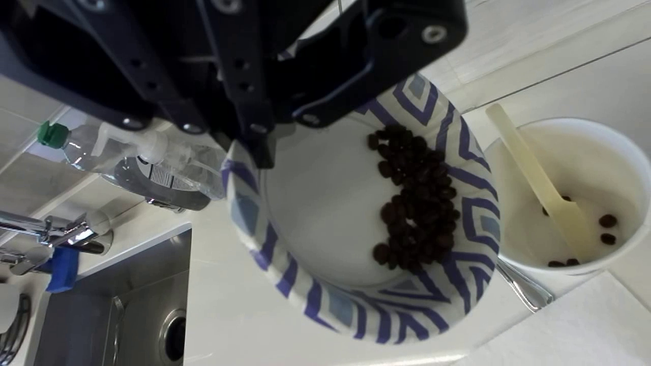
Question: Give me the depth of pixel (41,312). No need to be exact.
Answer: The depth of pixel (41,312) is 828 mm.

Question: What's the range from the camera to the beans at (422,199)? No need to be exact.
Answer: The z-distance from the camera to the beans at (422,199) is 202 mm.

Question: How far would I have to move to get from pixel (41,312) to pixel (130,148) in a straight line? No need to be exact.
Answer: A straight line from pixel (41,312) to pixel (130,148) would be 614 mm long.

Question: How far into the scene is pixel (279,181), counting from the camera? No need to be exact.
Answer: Relative to the camera, pixel (279,181) sits at a depth of 182 mm.

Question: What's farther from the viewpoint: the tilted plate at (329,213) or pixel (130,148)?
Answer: Ranking the tilted plate at (329,213) and pixel (130,148) by depth, the farther comes out as pixel (130,148).

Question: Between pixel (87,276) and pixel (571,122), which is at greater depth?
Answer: In terms of distance to the camera, between pixel (87,276) and pixel (571,122) the larger belongs to pixel (87,276).

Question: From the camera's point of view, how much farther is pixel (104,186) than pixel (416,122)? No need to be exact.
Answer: Compared with pixel (416,122), pixel (104,186) is farther from the lens by 435 mm.

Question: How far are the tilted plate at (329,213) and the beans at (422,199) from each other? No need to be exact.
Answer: Measured in 3D, the distance from the tilted plate at (329,213) to the beans at (422,199) is 52 mm.

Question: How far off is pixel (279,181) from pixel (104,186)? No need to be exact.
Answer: Pixel (104,186) and pixel (279,181) sit about 580 mm from each other.

